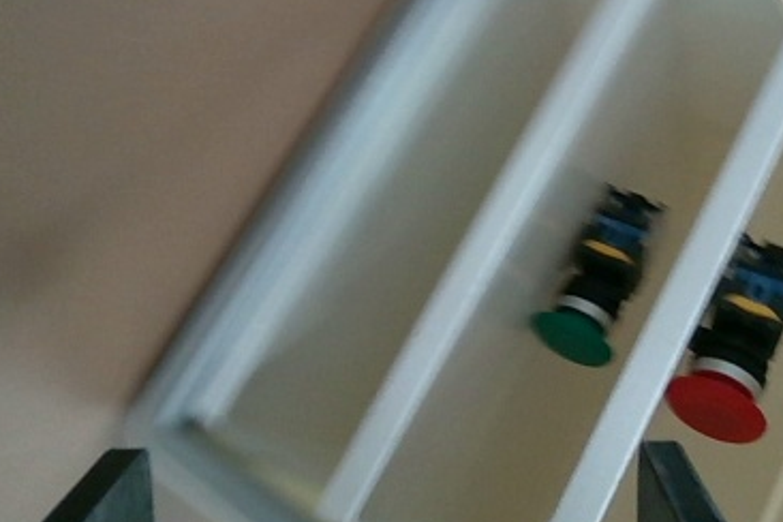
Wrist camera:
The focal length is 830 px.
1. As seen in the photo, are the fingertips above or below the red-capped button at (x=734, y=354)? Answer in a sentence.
The fingertips appear below the red-capped button at (x=734, y=354) in the photo.
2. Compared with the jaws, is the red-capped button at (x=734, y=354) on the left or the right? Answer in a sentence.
The red-capped button at (x=734, y=354) is positioned to the gripper's right.
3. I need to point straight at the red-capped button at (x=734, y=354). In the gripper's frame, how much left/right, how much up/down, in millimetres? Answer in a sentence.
In the tool frame, pointing the fingers straight at the red-capped button at (x=734, y=354) calls for a shift of 116 mm right and 26 mm down.
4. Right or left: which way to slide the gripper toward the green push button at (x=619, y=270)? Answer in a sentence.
Aligning the TCP with the green push button at (x=619, y=270) requires a shift to the right.
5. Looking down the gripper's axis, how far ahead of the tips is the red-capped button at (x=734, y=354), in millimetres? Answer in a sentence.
Moving straight along its axis, the tool tip reaches the level of the red-capped button at (x=734, y=354) after 143 mm.
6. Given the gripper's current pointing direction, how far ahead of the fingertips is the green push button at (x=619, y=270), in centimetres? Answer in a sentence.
Looking down the gripper's axis, the fingertips are behind the green push button at (x=619, y=270) by 19.5 cm.
